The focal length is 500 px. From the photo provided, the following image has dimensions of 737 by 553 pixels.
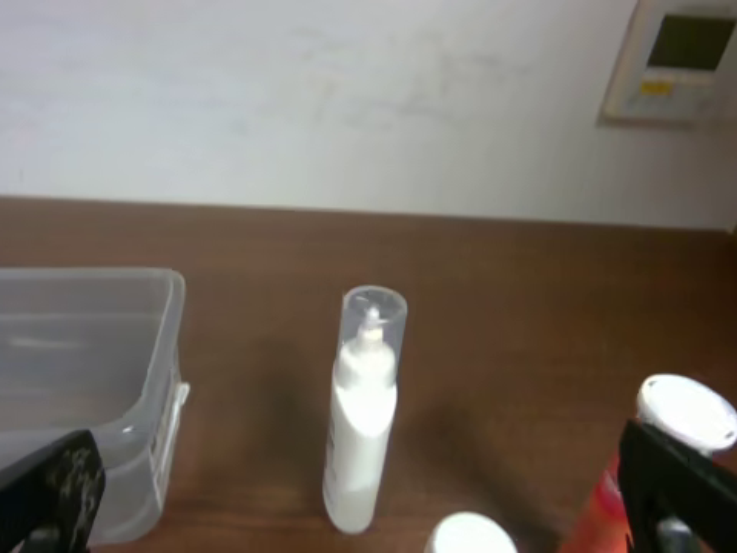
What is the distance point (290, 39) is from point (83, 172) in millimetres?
295

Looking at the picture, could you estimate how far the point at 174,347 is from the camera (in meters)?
0.263

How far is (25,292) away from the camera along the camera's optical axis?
295 mm

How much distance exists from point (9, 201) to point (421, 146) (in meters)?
0.499

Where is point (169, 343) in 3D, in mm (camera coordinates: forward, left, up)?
(255, 104, -35)

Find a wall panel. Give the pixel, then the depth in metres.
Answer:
(690,57), 0.537 metres

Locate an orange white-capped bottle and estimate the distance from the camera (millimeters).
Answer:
[690,412], 195 millimeters

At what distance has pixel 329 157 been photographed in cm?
59.4

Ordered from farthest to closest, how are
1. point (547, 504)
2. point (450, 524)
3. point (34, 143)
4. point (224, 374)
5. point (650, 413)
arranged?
point (34, 143)
point (224, 374)
point (547, 504)
point (650, 413)
point (450, 524)

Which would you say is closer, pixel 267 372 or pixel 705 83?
pixel 267 372

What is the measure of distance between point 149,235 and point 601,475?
0.475m

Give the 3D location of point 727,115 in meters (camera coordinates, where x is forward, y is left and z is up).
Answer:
(0.579, -0.403, 0.181)

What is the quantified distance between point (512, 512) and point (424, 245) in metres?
0.325

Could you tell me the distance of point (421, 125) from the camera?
1.892 ft

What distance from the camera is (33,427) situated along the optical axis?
31.3cm

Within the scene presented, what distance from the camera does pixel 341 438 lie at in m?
0.238

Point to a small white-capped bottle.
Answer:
[470, 539]

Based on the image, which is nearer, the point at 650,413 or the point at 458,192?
the point at 650,413

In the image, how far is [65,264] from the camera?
47.3cm

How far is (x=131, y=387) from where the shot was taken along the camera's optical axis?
34.8 cm

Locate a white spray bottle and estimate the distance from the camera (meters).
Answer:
[363, 413], 0.229 meters
